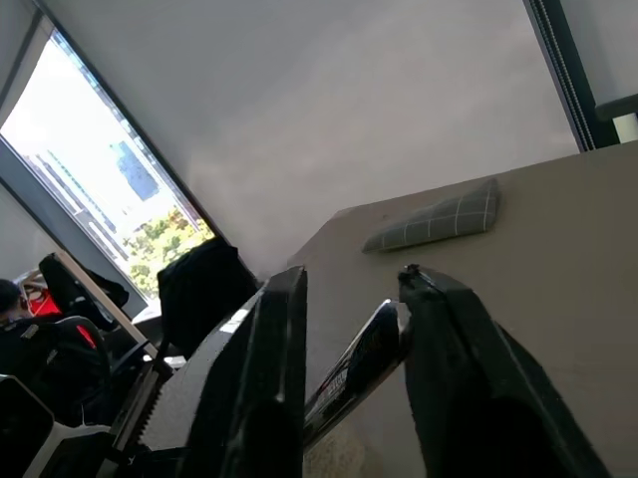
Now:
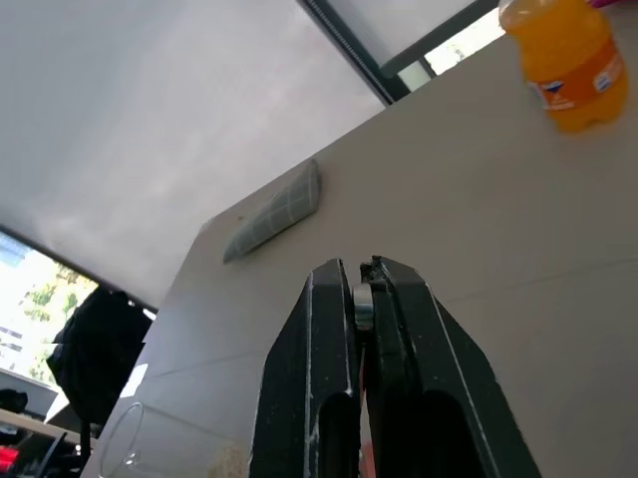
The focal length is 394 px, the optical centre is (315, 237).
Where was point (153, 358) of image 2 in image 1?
hidden
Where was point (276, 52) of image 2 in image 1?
[480, 63]
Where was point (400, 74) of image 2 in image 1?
[615, 120]
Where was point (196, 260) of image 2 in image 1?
[327, 241]
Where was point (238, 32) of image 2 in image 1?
[449, 34]
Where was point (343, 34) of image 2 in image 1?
[567, 60]
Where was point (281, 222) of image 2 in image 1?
[442, 231]
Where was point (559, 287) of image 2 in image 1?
out of view
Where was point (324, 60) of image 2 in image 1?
[530, 83]
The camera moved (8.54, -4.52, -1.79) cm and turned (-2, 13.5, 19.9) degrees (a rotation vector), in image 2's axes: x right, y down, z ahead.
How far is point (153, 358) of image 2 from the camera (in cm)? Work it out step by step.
In image 1: hidden, so can't triangulate
Depth ≈ 73.8 cm
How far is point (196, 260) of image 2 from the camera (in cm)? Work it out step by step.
In image 1: (327, 241)
Lens distortion: small
With the camera's turn undone = (327, 241) rotated by (2, -13.5, -19.9) degrees = (233, 239)
Disparity in x = 233 - 196 = 37 px
Pixels from centre = 233 - 315 = -82 px
Depth = (focal length · move right - pixels from centre · move ahead) / disparity = (394 · 8.54 - (-82) · (-1.79)) / 37 = (3364.76 - 146.78) / 37 = 3217.98 / 37 = 87.0 cm
